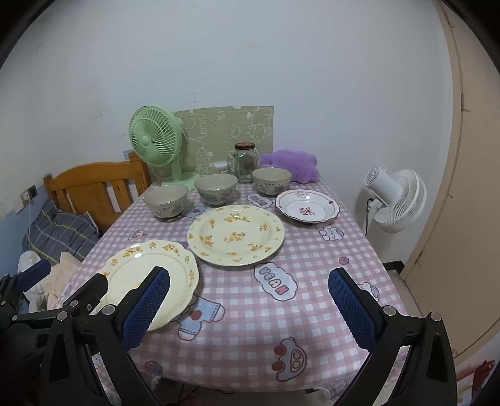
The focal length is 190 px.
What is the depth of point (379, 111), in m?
0.607
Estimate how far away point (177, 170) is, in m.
0.673
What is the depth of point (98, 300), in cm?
10.2
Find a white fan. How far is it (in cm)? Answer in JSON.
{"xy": [400, 193], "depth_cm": 57.8}
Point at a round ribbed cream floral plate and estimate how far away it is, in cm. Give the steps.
Pixel: (228, 236)
Edges: (187, 235), (284, 235)
Size in the image = 284 - 187 = 97 px
True size ≈ 19.9 cm
Depth = focal length × true size / size in the image = 190 × 19.9 / 97 = 39.0 cm
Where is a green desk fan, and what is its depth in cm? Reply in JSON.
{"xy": [155, 133], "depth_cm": 49.0}
